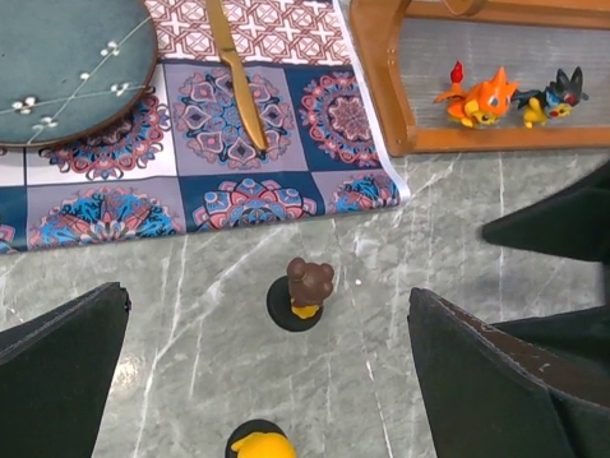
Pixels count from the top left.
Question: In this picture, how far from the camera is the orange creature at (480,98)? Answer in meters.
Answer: Roughly 0.450 m

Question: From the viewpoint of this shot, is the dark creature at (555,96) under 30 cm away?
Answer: No

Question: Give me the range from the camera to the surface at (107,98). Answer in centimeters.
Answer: Roughly 40.2 cm

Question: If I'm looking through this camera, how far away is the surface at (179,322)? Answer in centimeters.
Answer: Roughly 36.9 cm

